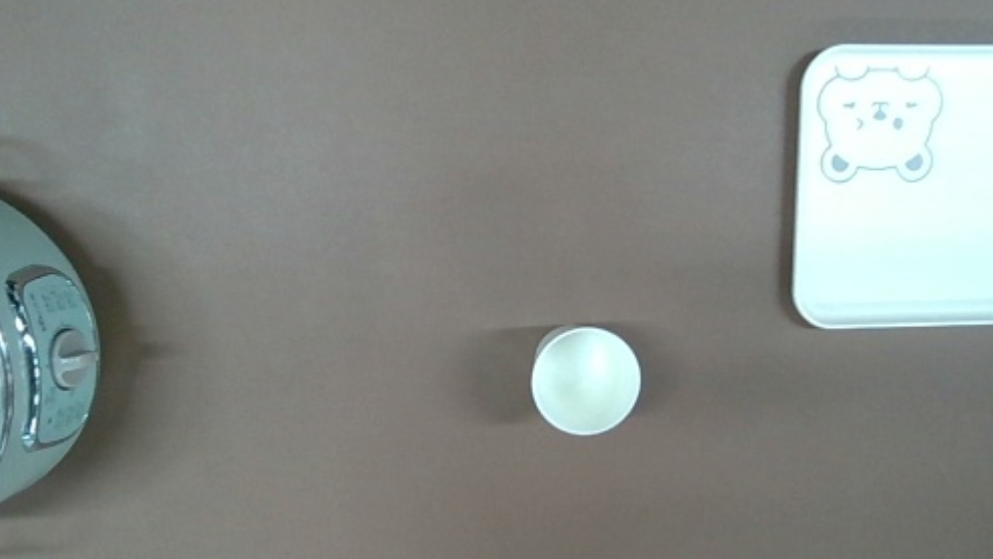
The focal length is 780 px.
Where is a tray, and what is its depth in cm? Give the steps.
Pixel: (971, 187)
Edges: (971, 45), (971, 325)
Span in the image = 325 - 45 = 280 px
Real span ~ 22.5 cm
Distance = focal length * real span / span in the image = 780 * 22.5 / 280 = 62.7 cm
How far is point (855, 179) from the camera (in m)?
0.618
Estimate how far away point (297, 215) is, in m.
0.595
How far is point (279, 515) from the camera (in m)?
0.631
